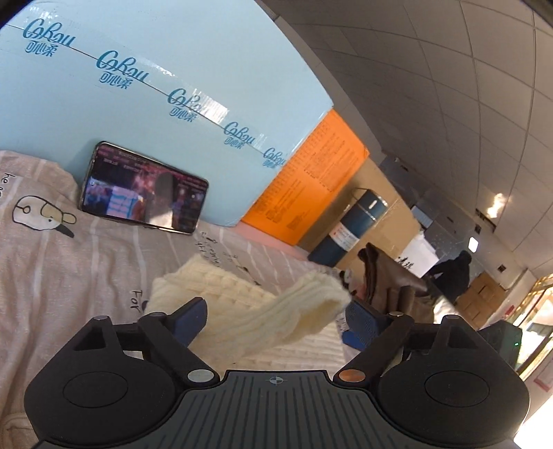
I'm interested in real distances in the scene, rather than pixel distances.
* **straight-line distance the spot at pixel [103, 164] to the spot at pixel [55, 260]:** 11.5 cm.
* **the spot at pixel [55, 260] depth from viewpoint:** 13.2 cm.
* **the spot at pixel [382, 42] depth:** 212.5 cm.
* **the spot at pixel [391, 354] vs the spot at pixel [94, 89] farther:** The spot at pixel [94, 89].
* **lens-to-spot at pixel [103, 164] distance:** 20.4 cm.
* **the spot at pixel [290, 96] vs the spot at pixel [213, 428] closest:** The spot at pixel [213, 428].
